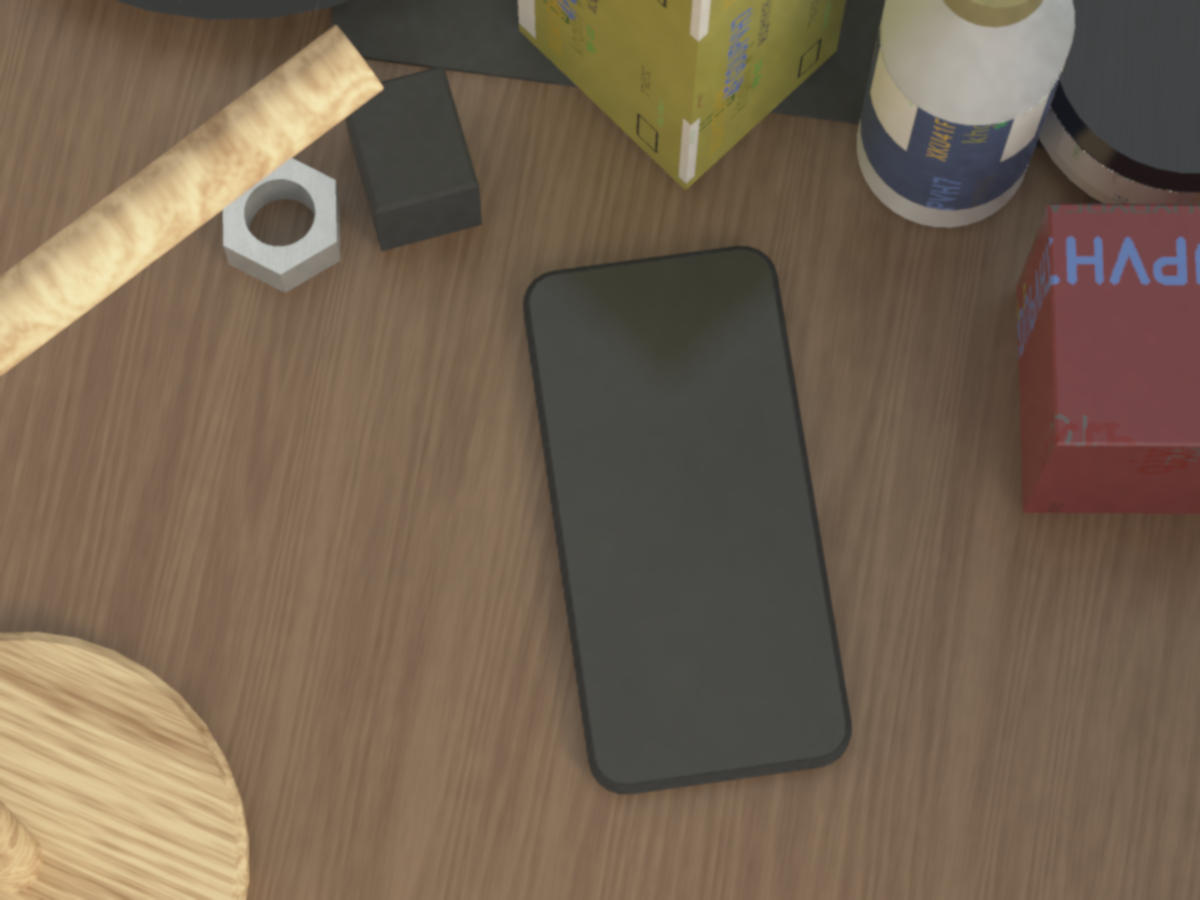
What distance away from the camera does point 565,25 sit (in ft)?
3.256

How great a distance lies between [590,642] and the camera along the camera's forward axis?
0.978 meters

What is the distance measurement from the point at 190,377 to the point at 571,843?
17.3 cm

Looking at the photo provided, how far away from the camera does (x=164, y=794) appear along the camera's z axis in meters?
0.960

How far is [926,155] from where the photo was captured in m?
0.967

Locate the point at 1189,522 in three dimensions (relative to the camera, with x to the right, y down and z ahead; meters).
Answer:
(0.167, 0.020, 0.997)

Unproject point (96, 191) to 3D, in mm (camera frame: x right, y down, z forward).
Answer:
(-146, -75, 1022)

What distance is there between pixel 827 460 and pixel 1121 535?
0.085 meters

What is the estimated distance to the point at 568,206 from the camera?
1.021 metres

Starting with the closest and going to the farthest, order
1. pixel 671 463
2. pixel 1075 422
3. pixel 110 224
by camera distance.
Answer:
pixel 110 224 → pixel 1075 422 → pixel 671 463

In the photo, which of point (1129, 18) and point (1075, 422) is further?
point (1129, 18)

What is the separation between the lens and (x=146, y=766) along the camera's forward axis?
96.2 cm

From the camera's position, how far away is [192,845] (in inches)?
37.67

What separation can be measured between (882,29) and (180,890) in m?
0.298

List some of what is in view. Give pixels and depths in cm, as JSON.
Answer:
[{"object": "phone", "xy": [685, 521], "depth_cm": 98.8}, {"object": "block", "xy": [414, 160], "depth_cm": 98.8}]

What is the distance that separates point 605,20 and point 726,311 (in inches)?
3.77

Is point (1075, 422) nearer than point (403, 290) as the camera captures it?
Yes

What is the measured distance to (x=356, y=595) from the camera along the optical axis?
99.0cm
